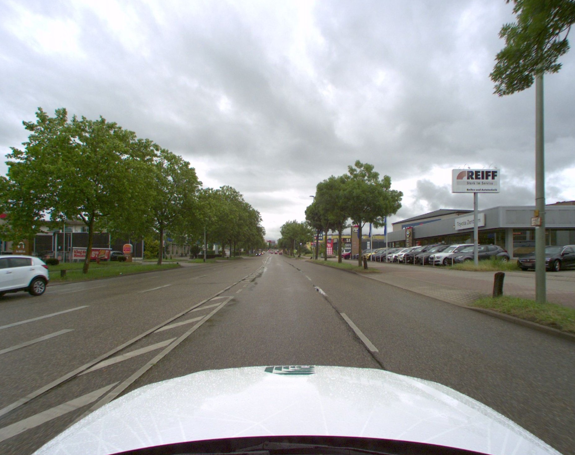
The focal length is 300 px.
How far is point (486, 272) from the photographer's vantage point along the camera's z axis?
16.1 metres

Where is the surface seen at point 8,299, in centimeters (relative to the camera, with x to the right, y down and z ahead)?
(-1012, 260, 1082)

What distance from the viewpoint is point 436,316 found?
6660mm

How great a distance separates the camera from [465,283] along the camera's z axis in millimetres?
11804

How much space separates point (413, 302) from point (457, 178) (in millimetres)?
14001

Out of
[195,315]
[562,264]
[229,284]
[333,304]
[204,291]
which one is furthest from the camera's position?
[562,264]

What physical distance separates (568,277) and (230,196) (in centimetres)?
5917

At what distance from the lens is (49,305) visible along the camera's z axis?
9.08 m

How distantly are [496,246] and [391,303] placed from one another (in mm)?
17890

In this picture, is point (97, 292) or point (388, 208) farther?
point (388, 208)

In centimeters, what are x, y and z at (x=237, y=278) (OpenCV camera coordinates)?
(-292, 292, 1750)

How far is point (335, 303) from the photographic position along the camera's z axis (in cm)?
847

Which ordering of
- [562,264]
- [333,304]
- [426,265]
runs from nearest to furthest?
[333,304] → [562,264] → [426,265]

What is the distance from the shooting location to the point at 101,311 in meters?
7.94

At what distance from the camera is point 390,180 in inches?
843

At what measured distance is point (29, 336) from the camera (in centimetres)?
550

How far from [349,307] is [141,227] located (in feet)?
87.9

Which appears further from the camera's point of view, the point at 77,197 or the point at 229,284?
the point at 77,197

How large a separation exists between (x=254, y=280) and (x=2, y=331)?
10.7 meters

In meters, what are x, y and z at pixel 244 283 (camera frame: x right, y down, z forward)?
(-2.04, 2.65, 14.24)

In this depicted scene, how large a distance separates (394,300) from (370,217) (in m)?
12.2

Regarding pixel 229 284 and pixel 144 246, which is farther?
pixel 144 246

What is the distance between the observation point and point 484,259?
63.9 ft
